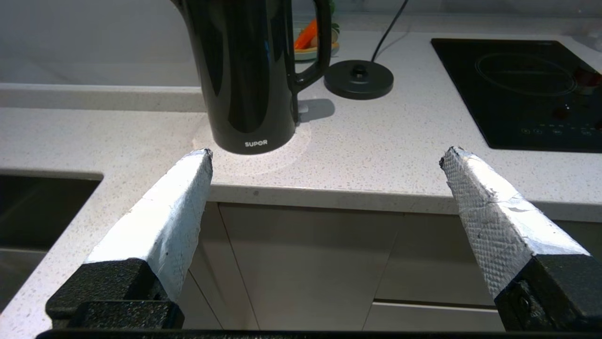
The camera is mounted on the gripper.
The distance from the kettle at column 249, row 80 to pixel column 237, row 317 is 0.680 meters.
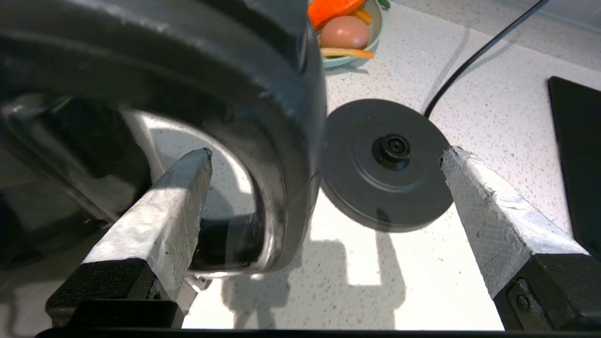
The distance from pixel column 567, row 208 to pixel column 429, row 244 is 0.167 meters.
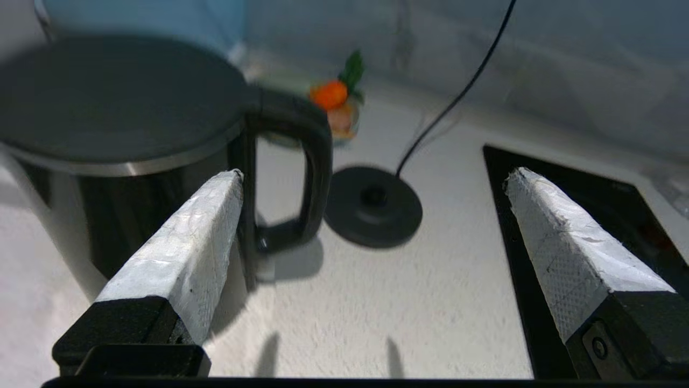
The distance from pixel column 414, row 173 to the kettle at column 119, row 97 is 0.440 meters.
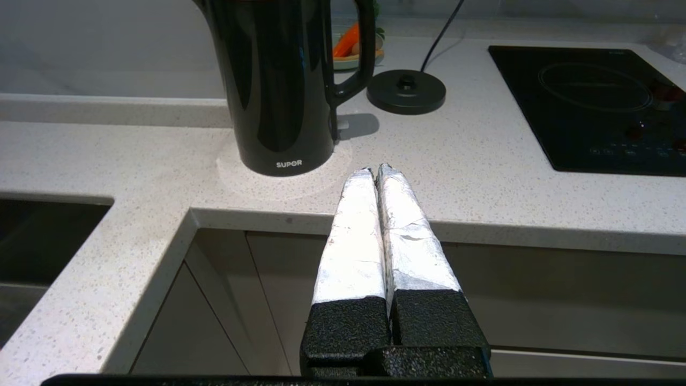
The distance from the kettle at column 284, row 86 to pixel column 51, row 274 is 0.533 meters.
